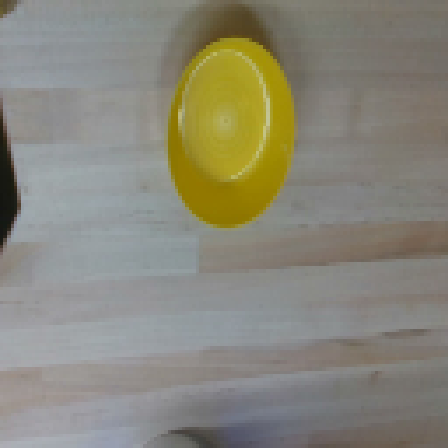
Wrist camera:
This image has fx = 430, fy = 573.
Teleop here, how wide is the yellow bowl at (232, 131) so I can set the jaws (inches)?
About 4.4 in across.
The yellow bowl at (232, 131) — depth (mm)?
410 mm or so.
